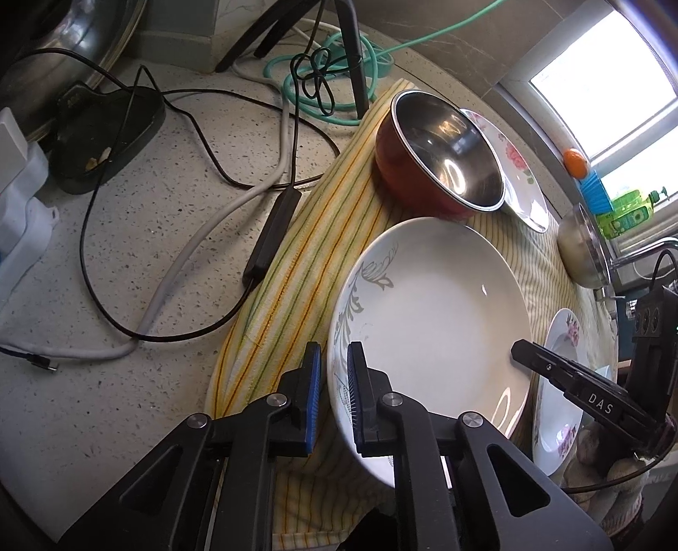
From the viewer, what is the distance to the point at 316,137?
22.4cm

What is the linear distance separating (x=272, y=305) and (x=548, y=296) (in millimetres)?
331

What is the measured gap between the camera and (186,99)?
0.186 m

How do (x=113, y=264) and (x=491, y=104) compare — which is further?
(x=491, y=104)

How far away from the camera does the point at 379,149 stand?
0.164 m

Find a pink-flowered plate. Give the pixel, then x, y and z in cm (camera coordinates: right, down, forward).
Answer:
(517,170), at (26.1, -15.9, 27.8)

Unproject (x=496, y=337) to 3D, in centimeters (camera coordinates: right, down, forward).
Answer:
(13.3, 4.6, 18.2)

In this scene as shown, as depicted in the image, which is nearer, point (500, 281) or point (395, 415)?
point (395, 415)

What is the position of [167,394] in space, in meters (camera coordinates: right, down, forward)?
(-0.106, 0.071, 0.128)

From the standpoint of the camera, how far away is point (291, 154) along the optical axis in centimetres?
20.7

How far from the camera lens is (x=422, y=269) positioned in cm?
17.3

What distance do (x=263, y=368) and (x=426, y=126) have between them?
215 mm

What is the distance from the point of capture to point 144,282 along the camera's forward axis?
14.0 centimetres

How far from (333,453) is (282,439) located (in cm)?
8.3

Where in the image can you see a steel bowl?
(585, 246)

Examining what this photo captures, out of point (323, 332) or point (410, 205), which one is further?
point (410, 205)

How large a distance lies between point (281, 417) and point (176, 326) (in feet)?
0.359

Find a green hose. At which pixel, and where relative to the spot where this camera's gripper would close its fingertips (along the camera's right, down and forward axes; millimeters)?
(335,81), offset (1, -297, 136)

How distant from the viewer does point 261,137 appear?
203 mm

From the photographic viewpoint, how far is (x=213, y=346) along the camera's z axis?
149mm
